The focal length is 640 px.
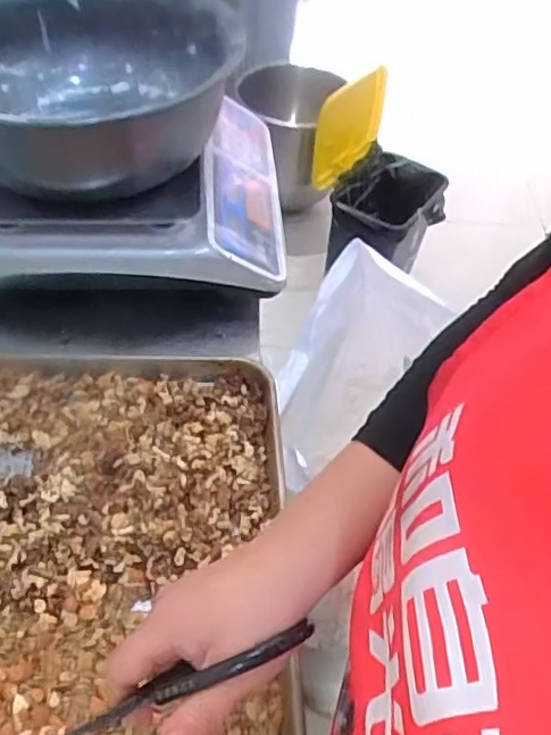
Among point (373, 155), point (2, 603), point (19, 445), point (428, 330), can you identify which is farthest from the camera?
point (373, 155)

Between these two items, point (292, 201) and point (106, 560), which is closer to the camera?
point (106, 560)

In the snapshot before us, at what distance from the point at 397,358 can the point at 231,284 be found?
0.366m

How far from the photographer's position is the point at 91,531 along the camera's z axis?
0.502m

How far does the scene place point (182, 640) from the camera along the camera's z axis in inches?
12.68

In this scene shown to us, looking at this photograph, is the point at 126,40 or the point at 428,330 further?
the point at 428,330

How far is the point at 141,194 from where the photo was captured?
1.993 ft

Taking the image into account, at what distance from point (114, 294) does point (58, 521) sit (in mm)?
284

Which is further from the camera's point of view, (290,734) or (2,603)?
(2,603)

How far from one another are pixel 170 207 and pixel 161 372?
155 millimetres

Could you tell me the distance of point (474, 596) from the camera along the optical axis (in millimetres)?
195

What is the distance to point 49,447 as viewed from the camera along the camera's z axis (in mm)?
564

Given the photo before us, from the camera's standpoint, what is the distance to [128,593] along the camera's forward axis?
1.601 ft

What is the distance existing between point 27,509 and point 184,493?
5.05 inches

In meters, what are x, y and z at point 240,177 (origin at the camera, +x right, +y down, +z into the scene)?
(-0.041, -0.214, 0.752)

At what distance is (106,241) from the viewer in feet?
2.032

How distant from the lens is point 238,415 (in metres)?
0.606

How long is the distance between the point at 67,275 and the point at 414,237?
1114 mm

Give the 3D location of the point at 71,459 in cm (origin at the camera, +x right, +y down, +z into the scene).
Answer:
(-17.7, 8.0, 54.9)

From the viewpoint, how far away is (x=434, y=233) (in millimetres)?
2127

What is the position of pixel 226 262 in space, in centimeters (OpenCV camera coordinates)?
(-4.9, -10.2, 64.6)

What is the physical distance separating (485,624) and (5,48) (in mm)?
738

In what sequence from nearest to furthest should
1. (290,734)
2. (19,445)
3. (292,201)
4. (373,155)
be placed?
(290,734)
(19,445)
(373,155)
(292,201)
